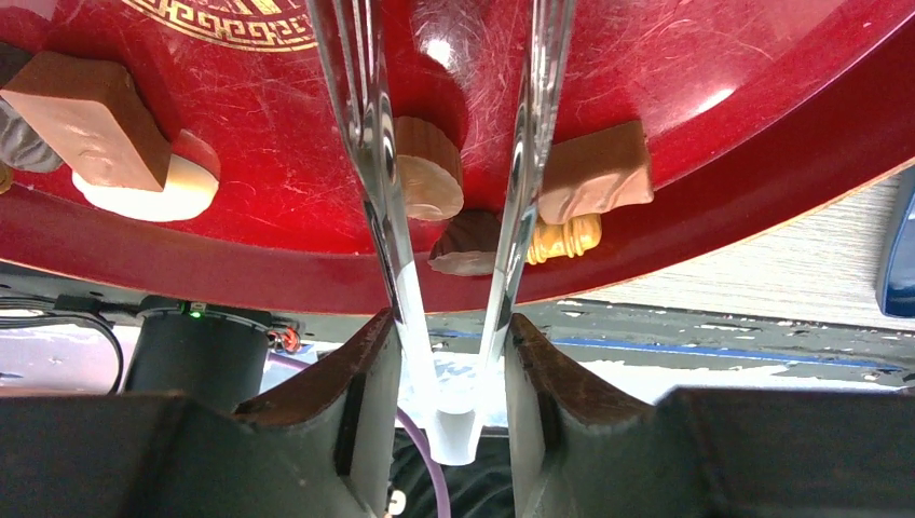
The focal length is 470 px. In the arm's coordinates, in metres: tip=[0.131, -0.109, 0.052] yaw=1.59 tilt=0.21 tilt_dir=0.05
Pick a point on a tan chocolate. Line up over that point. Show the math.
Tan chocolate: pixel (71, 94)
Spot straight below the gripper: (449, 254)
Error right in the image ≈ -0.083 m
Error up in the image ≈ 0.068 m
Image right, in the arm's axes = (cos(yaw), sin(yaw)) = (cos(1.59), sin(1.59)) = (-0.019, 1.000)
Image up, in the arm's axes = (-sin(yaw), cos(yaw)) = (-1.000, -0.019)
Move = error right × image right + error up × image up = -0.083 × (-0.019, 1.000) + 0.068 × (-1.000, -0.019) = (-0.066, -0.084) m
New position = tip + move = (0.131, -0.109) + (-0.066, -0.084) = (0.065, -0.193) m
Length of the move = √((-0.066)² + (-0.084)²) = 0.107 m
Lined up before moving (within 0.02 m)? 0.107 ≥ 0.02, so no
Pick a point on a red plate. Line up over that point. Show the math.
Red plate: pixel (764, 83)
Spot straight below the gripper: (449, 254)
Error right in the image ≈ 0.078 m
Error up in the image ≈ 0.061 m
Image right, in the arm's axes = (cos(yaw), sin(yaw)) = (cos(1.59), sin(1.59)) = (-0.019, 1.000)
Image up, in the arm's axes = (-sin(yaw), cos(yaw)) = (-1.000, -0.019)
Move = error right × image right + error up × image up = 0.078 × (-0.019, 1.000) + 0.061 × (-1.000, -0.019) = (-0.062, 0.077) m
New position = tip + move = (0.131, -0.109) + (-0.062, 0.077) = (0.069, -0.032) m
Length of the move = √((-0.062)² + 0.077²) = 0.099 m
Lined up before moving (within 0.02 m)? 0.099 ≥ 0.02, so no
